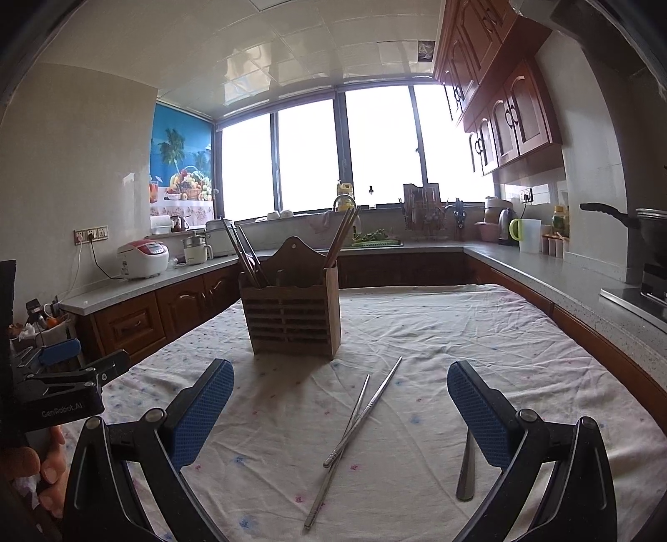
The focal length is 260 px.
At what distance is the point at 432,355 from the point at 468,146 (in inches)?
76.91

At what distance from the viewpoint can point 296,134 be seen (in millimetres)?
2084

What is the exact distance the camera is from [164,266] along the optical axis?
4.048ft

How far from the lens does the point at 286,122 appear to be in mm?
2076

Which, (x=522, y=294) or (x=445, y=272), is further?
(x=445, y=272)

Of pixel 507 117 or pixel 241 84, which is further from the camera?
pixel 241 84

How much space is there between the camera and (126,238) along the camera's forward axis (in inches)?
48.11

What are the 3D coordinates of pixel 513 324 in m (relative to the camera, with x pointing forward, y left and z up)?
(0.412, -0.338, -0.074)

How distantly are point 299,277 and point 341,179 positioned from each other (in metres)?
1.88

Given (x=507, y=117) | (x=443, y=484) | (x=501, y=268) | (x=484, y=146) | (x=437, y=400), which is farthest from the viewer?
(x=484, y=146)

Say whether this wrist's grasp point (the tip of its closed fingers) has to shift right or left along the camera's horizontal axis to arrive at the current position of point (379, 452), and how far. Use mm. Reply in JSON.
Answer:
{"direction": "right", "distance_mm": 35}

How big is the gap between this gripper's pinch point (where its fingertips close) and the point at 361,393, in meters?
0.19

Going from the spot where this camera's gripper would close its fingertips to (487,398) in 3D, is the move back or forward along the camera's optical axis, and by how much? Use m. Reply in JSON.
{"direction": "back", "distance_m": 0.056}

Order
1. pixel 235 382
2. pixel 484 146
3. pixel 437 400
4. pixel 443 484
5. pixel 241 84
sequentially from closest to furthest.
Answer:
pixel 443 484 < pixel 437 400 < pixel 235 382 < pixel 484 146 < pixel 241 84

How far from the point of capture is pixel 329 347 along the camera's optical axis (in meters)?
0.38

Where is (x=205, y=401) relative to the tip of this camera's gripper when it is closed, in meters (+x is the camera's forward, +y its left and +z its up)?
(-0.050, 0.051, -0.006)

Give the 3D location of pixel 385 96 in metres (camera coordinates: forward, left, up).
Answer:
(1.812, -0.418, 1.690)

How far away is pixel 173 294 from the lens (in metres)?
1.09

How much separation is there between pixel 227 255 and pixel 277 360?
5.710 ft

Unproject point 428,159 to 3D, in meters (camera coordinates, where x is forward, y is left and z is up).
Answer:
(1.874, -0.752, 1.066)

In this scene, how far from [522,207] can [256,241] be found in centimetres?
214.5

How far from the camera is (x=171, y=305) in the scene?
1.08 metres

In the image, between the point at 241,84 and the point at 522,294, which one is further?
the point at 241,84

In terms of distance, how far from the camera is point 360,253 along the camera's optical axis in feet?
4.69

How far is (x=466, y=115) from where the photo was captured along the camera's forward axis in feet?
4.22

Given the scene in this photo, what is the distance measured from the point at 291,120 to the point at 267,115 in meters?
0.28

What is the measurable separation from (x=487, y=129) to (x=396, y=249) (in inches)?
39.83
